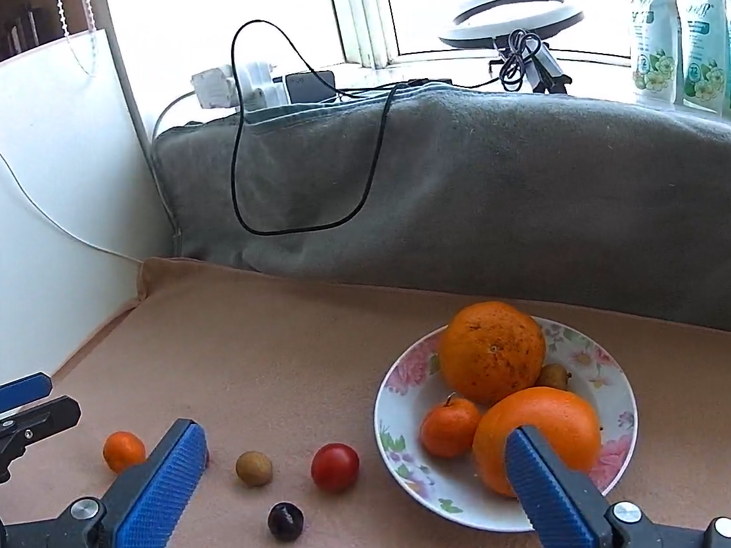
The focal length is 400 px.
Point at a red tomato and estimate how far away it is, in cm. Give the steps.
Location: (334, 466)
Opposite edges: (310, 469), (359, 469)
Size in pixels = 359 − 310 = 49 px
Real size ≈ 3.2 cm
Depth = focal length × real size / size in pixels = 400 × 3.2 / 49 = 26.1 cm
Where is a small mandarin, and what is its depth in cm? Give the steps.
Location: (448, 425)
Opposite edges: (439, 457), (458, 398)
Size in pixels = √((458 − 439)² + (457 − 398)²) = 62 px
Real size ≈ 3.9 cm
Depth = focal length × real size / size in pixels = 400 × 3.9 / 62 = 25.2 cm
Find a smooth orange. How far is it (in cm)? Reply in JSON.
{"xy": [563, 420], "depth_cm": 18.7}
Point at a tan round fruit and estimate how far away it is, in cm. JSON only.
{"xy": [254, 468], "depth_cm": 26.1}
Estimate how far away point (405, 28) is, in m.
0.908
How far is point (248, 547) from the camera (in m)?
0.226
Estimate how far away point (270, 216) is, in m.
0.418
